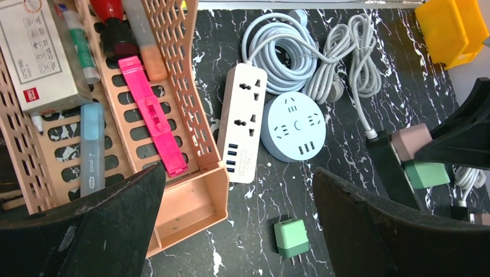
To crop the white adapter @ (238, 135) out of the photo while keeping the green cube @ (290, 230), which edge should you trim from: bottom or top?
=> top
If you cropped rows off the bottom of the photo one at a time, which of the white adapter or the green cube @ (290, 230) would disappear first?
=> the green cube
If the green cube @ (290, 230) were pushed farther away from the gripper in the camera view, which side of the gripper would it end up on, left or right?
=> right
